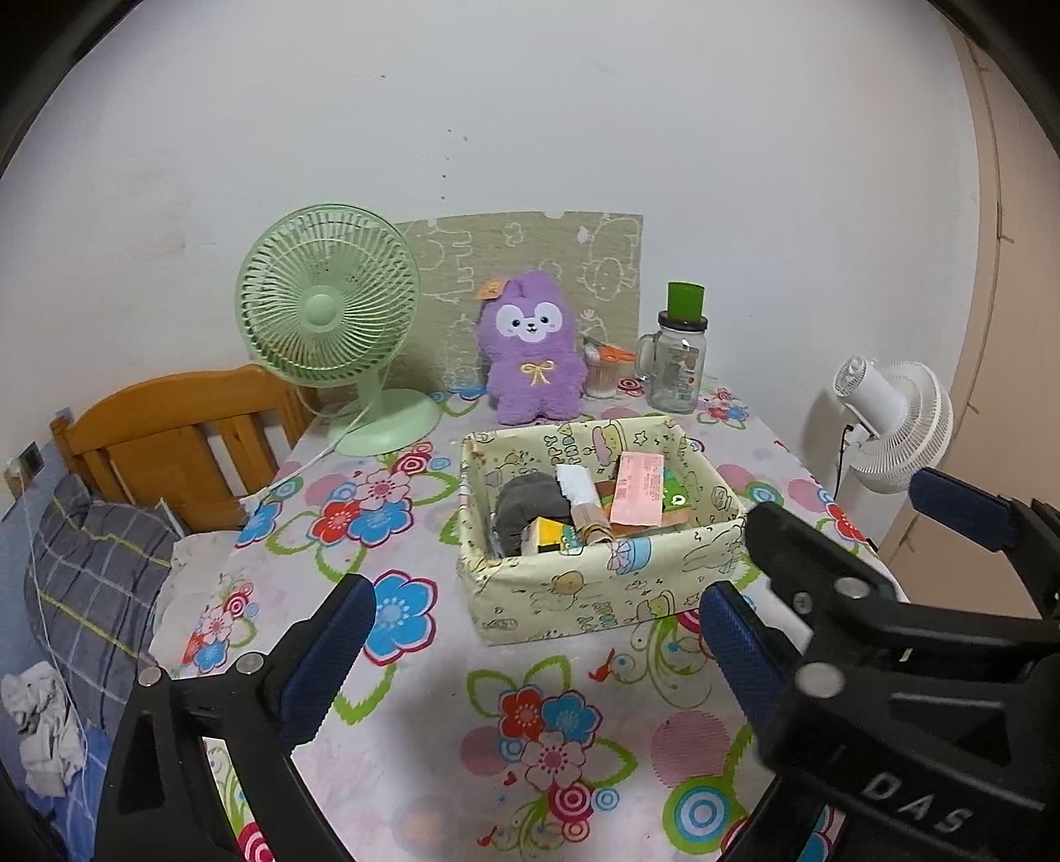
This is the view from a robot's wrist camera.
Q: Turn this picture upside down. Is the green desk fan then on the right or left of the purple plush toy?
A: right
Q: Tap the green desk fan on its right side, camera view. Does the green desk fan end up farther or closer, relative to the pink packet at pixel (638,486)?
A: farther
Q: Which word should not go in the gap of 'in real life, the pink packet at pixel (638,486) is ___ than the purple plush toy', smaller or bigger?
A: bigger
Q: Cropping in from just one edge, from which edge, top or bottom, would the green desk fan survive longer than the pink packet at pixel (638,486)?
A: bottom
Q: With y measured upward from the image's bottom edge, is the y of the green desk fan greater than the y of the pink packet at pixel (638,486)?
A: yes
